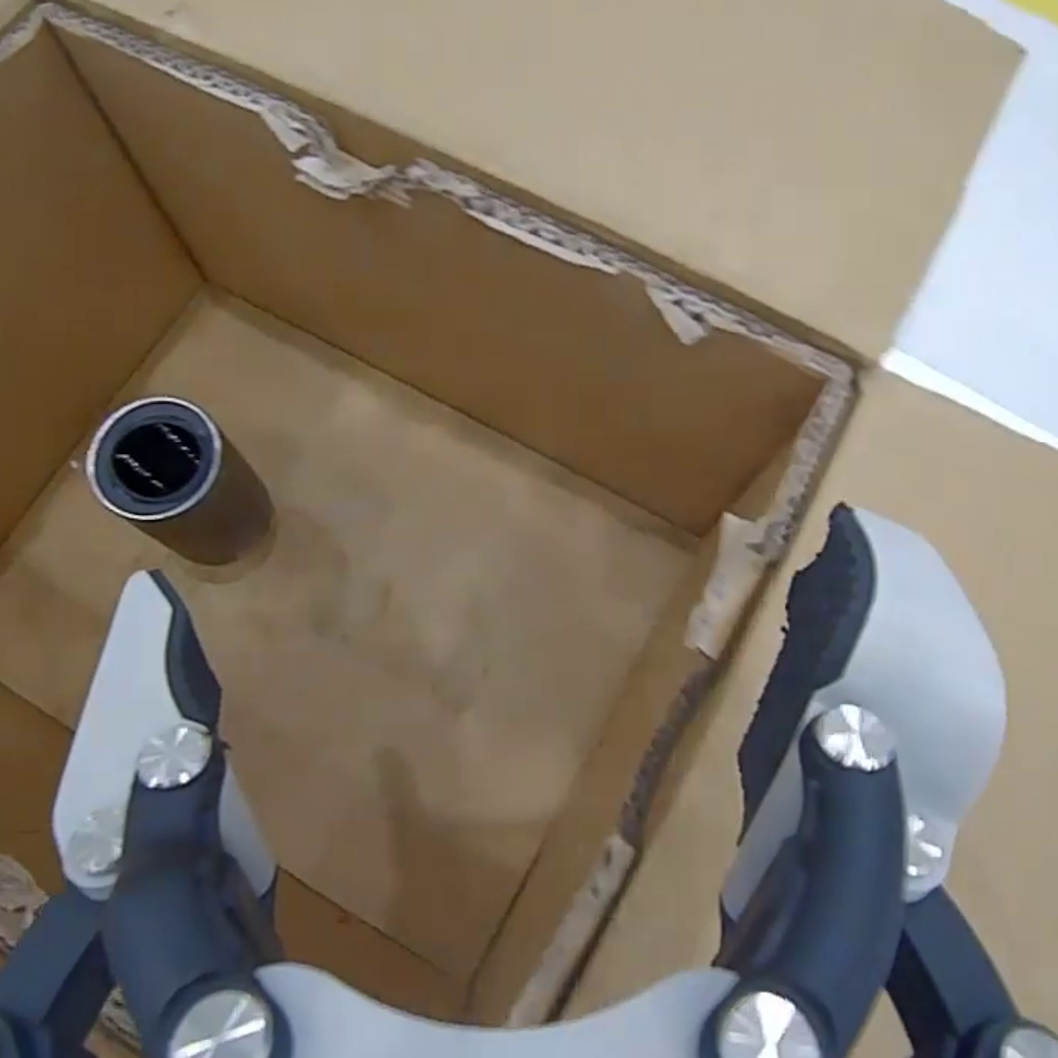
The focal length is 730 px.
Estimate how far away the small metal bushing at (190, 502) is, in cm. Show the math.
Actual span ≈ 7.7 cm
Endpoints: (115, 412), (237, 558)
Span in pixels = √((237 − 115)² + (558 − 412)²) = 190 px
Distance = focal length × actual span ÷ span in pixels = 730 × 7.7 ÷ 190 = 29.6 cm
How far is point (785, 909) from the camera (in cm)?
6.4
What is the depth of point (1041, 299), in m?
1.115
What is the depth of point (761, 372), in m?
0.212
